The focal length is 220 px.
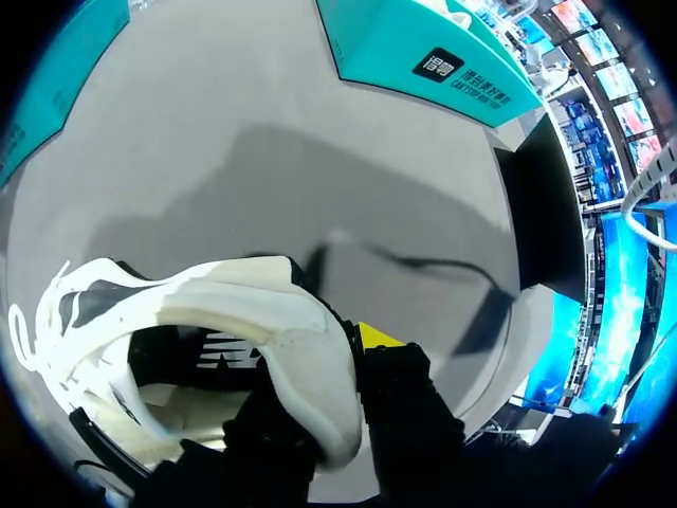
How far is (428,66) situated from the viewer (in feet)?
0.65

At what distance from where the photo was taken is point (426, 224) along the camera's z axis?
0.24 metres

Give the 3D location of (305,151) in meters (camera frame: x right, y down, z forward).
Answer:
(-0.036, -0.087, 0.198)

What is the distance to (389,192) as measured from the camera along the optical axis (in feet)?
0.75

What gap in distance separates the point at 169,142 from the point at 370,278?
23.7 centimetres

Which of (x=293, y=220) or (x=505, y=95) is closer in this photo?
(x=293, y=220)

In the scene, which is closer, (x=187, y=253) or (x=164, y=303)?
(x=164, y=303)

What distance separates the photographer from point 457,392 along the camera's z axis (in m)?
0.24

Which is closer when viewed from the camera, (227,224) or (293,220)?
(227,224)

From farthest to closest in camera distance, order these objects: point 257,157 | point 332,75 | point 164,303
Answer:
point 332,75, point 257,157, point 164,303

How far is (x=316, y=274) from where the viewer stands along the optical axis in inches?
7.50

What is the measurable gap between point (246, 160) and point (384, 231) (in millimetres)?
147

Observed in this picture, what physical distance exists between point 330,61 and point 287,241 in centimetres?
24.1

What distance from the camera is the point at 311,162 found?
0.20 m

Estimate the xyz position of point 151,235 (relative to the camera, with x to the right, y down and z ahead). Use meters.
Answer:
(-0.162, -0.007, 0.139)

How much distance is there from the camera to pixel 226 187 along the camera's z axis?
0.17 m

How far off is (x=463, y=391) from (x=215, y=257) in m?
0.37

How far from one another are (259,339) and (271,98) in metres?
0.23

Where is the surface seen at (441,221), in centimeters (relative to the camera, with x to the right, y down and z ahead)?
(11.9, -2.7, 25.3)

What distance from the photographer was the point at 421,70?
20.7cm

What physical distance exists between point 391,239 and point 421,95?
22.8cm

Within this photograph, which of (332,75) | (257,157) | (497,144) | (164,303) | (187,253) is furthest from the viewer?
(497,144)

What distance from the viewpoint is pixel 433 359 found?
9.04 inches
